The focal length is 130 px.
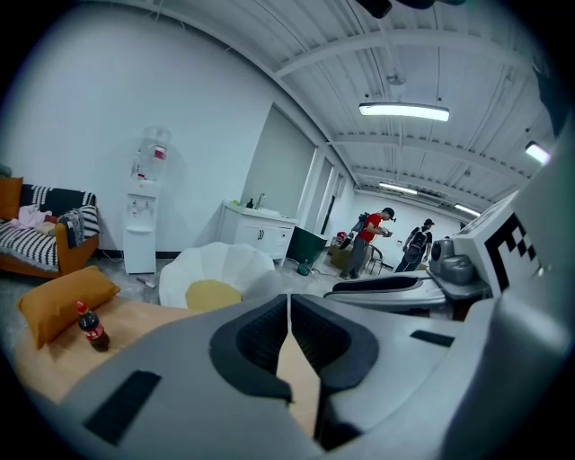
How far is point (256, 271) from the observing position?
1.032 metres

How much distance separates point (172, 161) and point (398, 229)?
5725mm

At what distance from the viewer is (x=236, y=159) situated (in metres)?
1.545

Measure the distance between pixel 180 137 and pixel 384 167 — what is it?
4.361 m

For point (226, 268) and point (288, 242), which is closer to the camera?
point (226, 268)

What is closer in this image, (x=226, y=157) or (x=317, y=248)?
(x=226, y=157)

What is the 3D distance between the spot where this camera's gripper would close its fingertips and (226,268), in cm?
112.2

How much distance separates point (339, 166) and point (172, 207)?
3.839 meters

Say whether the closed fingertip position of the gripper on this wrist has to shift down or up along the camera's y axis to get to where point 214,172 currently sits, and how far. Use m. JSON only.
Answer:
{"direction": "up", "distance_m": 0.714}

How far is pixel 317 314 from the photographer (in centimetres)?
7.2

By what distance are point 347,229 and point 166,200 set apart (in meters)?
5.168

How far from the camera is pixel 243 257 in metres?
1.127

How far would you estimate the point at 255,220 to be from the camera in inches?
58.66

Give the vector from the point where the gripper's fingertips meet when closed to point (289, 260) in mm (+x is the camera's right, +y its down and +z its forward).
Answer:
(44, 518, 2323)

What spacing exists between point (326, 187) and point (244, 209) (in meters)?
2.889

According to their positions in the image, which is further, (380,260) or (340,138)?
(380,260)

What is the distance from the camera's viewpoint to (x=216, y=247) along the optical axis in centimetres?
111.1

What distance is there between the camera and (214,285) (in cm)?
91.9

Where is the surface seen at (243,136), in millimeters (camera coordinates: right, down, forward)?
(-545, -1192, 1489)

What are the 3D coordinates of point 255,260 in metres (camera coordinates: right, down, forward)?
(-0.262, 0.257, 1.112)

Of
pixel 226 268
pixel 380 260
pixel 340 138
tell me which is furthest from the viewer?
pixel 380 260

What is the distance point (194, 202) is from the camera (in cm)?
134.7

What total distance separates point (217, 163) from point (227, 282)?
1298 mm

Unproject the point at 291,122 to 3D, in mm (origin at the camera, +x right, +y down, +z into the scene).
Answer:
(82, -1875, 2018)

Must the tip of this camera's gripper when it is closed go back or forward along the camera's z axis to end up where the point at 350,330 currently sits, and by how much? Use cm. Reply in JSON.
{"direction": "back", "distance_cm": 5.5}

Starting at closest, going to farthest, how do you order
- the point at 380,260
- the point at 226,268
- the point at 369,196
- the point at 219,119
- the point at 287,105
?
the point at 226,268
the point at 219,119
the point at 287,105
the point at 380,260
the point at 369,196

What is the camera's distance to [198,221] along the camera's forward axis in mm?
1442
